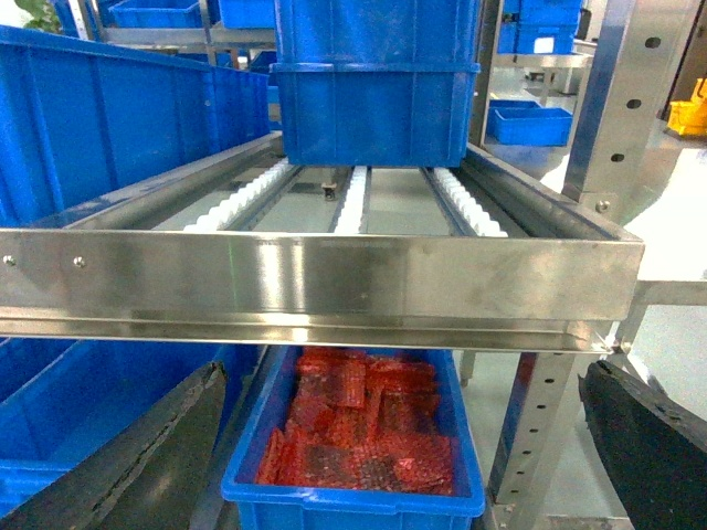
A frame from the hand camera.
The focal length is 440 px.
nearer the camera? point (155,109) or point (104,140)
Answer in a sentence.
Point (104,140) is closest.

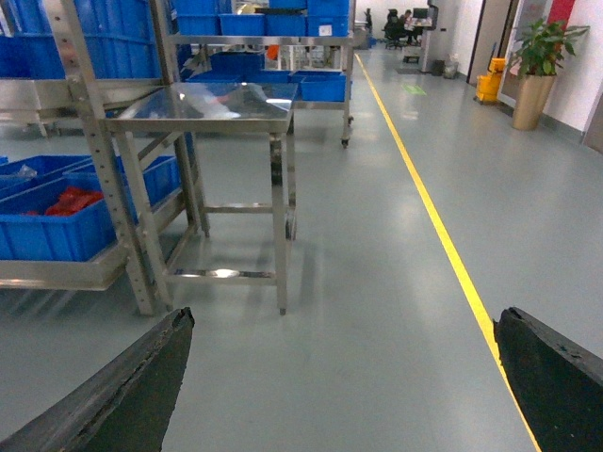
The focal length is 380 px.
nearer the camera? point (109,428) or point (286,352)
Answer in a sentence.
Point (109,428) is closest.

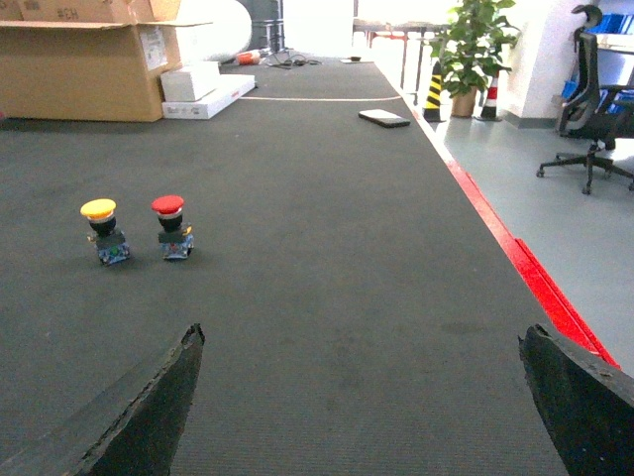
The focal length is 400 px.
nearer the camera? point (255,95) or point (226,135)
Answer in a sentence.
Point (226,135) is closest.

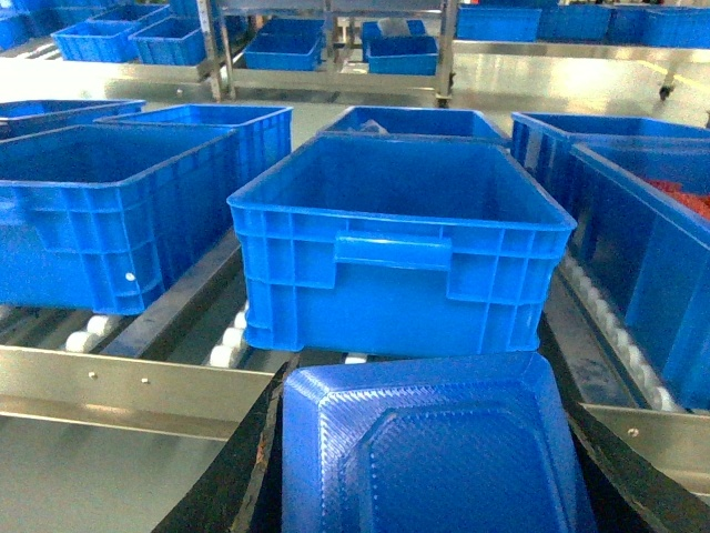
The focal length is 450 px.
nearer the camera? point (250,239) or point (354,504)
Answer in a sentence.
Point (354,504) is closest.

